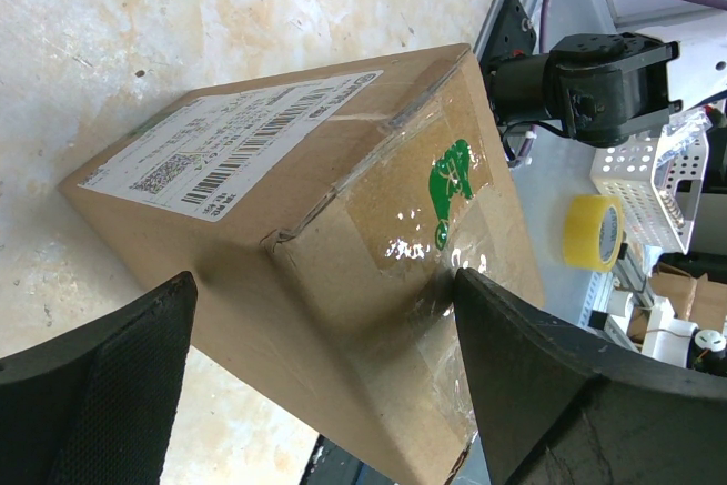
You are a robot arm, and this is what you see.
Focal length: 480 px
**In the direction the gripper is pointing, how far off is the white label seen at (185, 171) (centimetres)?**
roughly 3.5 cm

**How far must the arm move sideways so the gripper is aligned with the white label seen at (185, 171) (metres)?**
0.048 m left

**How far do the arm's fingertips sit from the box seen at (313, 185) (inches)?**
roughly 1.8 in

